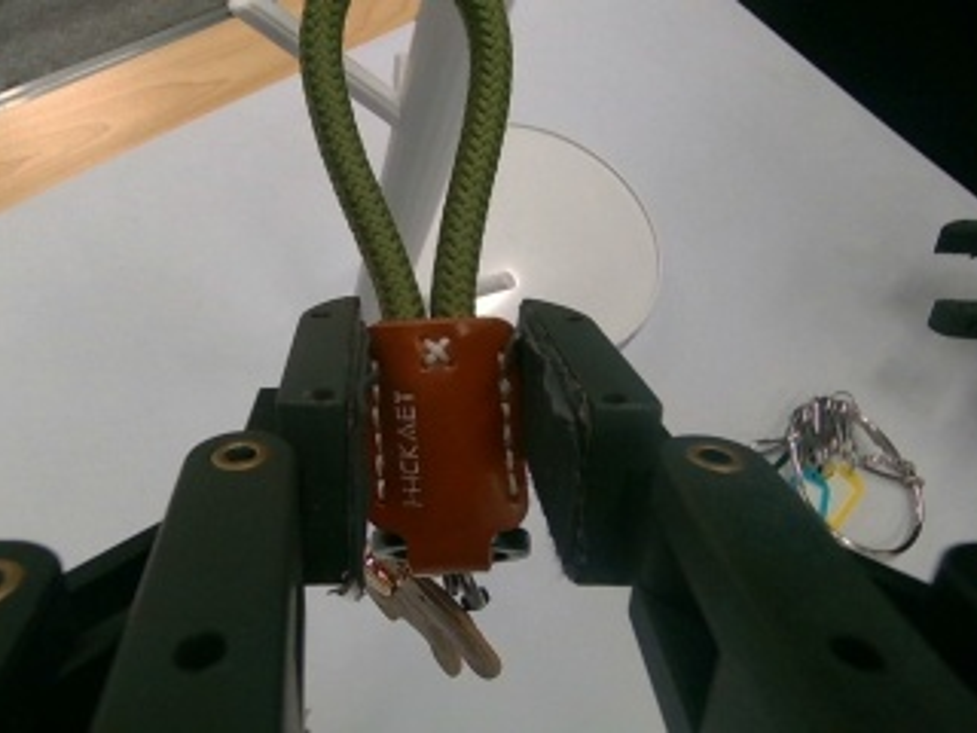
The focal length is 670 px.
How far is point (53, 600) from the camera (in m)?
0.060
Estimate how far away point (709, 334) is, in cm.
40.3
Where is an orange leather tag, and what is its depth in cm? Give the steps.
Pixel: (447, 456)
Endpoints: (448, 319), (448, 572)
Apparent size = 572 - 319 = 253 px
True size: about 3.8 cm
Distance = focal length * true size / apparent size = 670 * 3.8 / 253 = 10.1 cm
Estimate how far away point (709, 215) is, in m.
0.442
